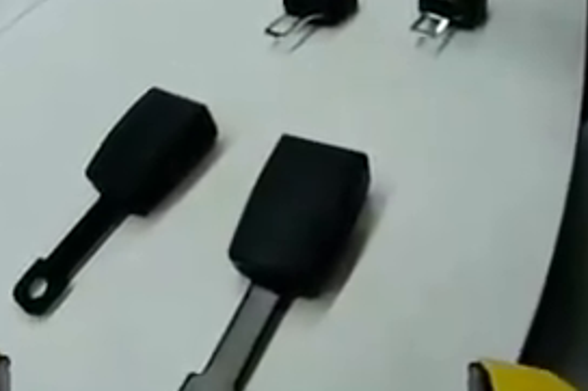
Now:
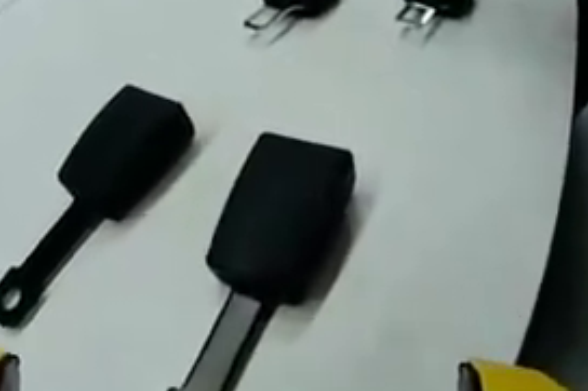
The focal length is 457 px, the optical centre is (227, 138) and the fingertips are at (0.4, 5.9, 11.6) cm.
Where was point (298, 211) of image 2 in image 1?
[316, 209]
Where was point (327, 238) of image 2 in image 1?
[342, 235]
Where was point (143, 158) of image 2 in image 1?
[168, 157]
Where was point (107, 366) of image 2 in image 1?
[129, 353]
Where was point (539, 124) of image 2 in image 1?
[547, 131]
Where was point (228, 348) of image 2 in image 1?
[247, 337]
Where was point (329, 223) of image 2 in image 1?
[345, 221]
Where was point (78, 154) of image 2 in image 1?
[105, 153]
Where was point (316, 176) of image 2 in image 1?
[333, 176]
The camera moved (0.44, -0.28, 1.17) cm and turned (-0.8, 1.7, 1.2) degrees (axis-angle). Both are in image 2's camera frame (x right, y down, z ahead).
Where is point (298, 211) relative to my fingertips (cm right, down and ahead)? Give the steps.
In image 1: (316, 209)
Lens distortion: small
Corrected for the turn = (316, 209) rotated by (0.8, -1.7, -1.2) degrees = (303, 200)
Disparity in y = 200 - 211 = -11 px
Pixels from centre = 200 - 138 = 62 px
Depth = (focal length · move down - pixels from centre · move ahead) / disparity = (457 · (-0.28) - 62 · 1.17) / (-11) = (-127.96 - 72.54) / (-11) = -200.5 / (-11) = 18.2 cm
Right of the camera = (x - centre x) · depth / focal length = (298 - 227) · 18.2 / 457 = 2.8 cm
Down from the camera = (y - centre y) · depth / focal length = (211 - 138) · 18.2 / 457 = 2.9 cm
From the fingertips = (right, down, depth) - fingertips = (2.8, 2.9, 18.2) - (0.4, 5.9, 11.6) = (2.4, -3.0, 6.6) cm
Would closing now pinch that exact spot? no
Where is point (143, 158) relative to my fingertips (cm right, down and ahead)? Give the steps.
In image 1: (168, 157)
Lens distortion: small
Corrected for the turn = (168, 157) rotated by (0.8, -1.7, -1.2) degrees = (155, 152)
Disparity in x = 155 - 143 = 12 px
Pixels from centre = 155 - 227 = -72 px
Depth = (focal length · move right - pixels from centre · move ahead) / disparity = (457 · 0.44 - (-72) · 1.17) / 12 = (201.08 - (-84.24)) / 12 = 285.32 / 12 = 23.8 cm
Right of the camera = (x - centre x) · depth / focal length = (143 - 227) · 23.8 / 457 = -4.4 cm
Down from the camera = (y - centre y) · depth / focal length = (158 - 138) · 23.8 / 457 = 1.0 cm
From the fingertips = (right, down, depth) - fingertips = (-4.4, 1.0, 23.8) - (0.4, 5.9, 11.6) = (-4.8, -4.9, 12.2) cm
Would closing now pinch that exact spot? no
